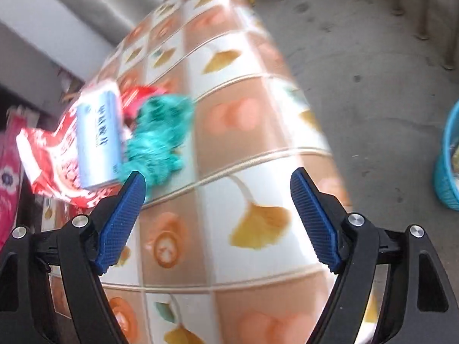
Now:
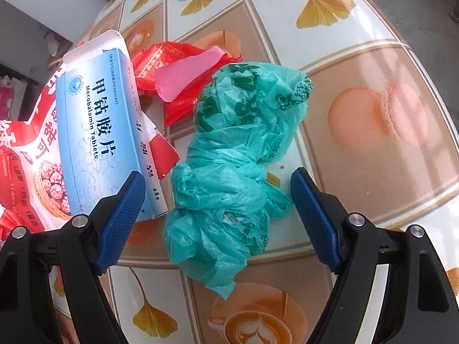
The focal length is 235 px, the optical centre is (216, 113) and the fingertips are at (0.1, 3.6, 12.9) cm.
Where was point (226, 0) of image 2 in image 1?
[176, 57]
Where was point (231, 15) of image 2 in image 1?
[176, 67]
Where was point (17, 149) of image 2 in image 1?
[48, 150]
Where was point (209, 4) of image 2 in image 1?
[168, 60]
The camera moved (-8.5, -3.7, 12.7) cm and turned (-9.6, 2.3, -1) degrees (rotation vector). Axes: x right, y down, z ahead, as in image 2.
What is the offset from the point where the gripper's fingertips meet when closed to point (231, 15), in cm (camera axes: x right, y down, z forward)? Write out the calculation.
Same point in image 1: (176, 67)
Lens distortion: small
Without the rotation = (176, 67) rotated by (9.6, -2.3, 1) degrees = (165, 23)
Parallax in x = 165 − 231 = -66 px
Pixels from centre = 165 − 216 = -51 px
Depth = (focal length × move right − pixels from centre × move ahead) / parallax = (235 × (-8.5) − (-51) × 12.7) / (-66) = (-1997.5 − (-647.7)) / (-66) = -1349.8 / (-66) = 20.5 cm
Right of the camera ≈ 1.3 cm
Down from the camera ≈ -9.1 cm
From the fingertips = (right, down, depth) − fingertips = (1.3, -9.1, 20.5) − (0.1, 3.6, 12.9) = (1.2, -12.7, 7.6) cm
Between the fingers? no
